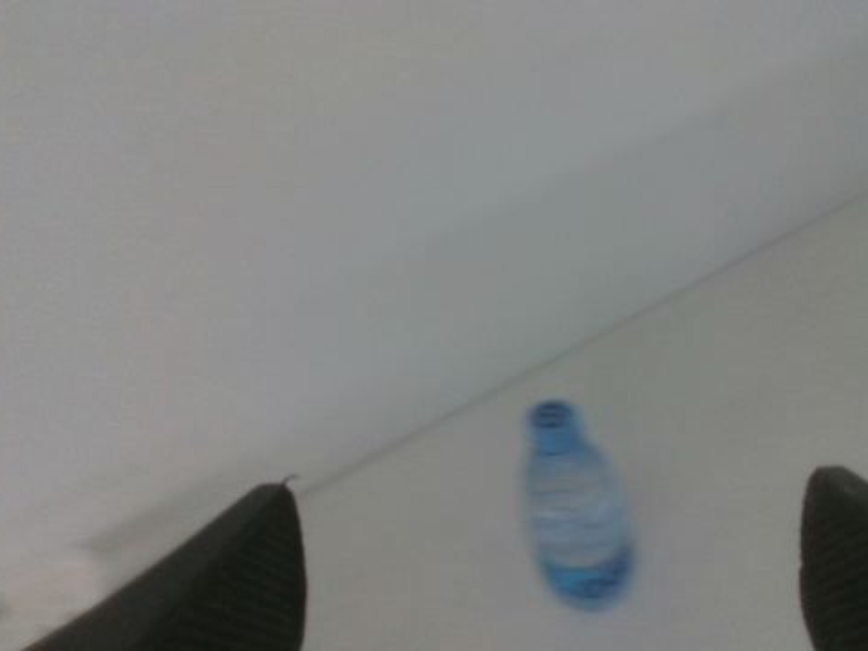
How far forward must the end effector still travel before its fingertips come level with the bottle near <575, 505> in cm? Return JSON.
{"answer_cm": 31.9}
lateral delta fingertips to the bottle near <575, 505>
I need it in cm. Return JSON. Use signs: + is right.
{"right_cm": 2.6}
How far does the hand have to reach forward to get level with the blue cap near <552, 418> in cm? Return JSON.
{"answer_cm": 31.6}
